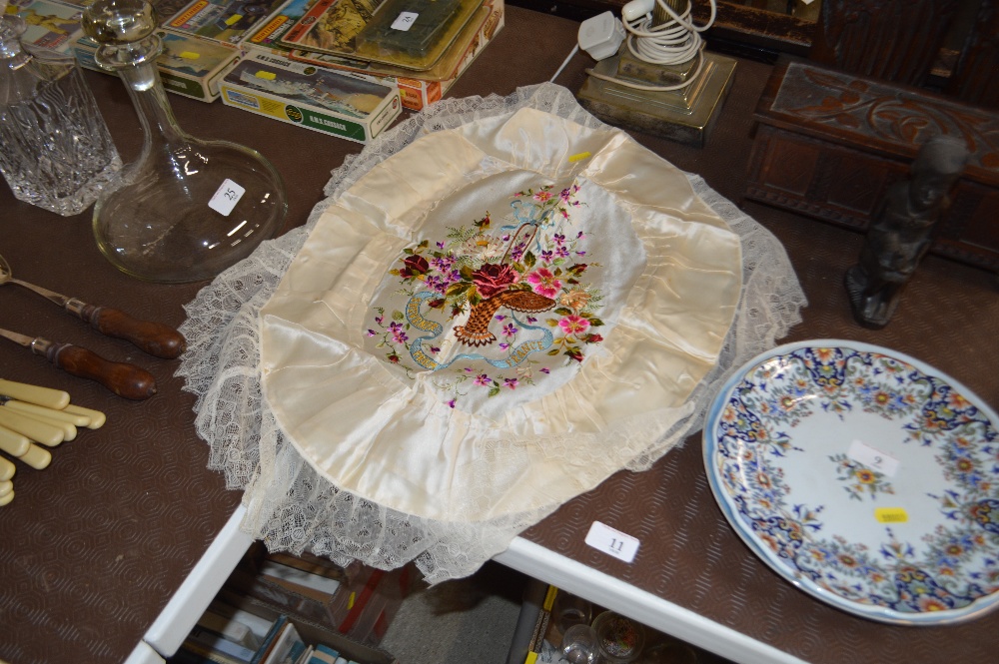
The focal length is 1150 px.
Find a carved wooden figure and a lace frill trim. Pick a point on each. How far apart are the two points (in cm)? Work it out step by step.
Carved wooden figure: pixel (904, 232), depth: about 102.3 cm
Lace frill trim: pixel (367, 523), depth: about 99.1 cm
Offset across the image: about 53.8 cm
Depth offset = 102.3 - 99.1 = 3.2 cm
Total distance = sqrt(offset across the image^2 + depth offset^2) = sqrt(53.8^2 + 3.2^2) = 53.9 cm
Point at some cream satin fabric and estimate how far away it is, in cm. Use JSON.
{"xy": [520, 423], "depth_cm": 102.6}
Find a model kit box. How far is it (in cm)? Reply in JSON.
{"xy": [311, 97], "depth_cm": 133.4}
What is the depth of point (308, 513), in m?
1.00
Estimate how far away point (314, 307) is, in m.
1.10
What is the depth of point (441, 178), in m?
1.21
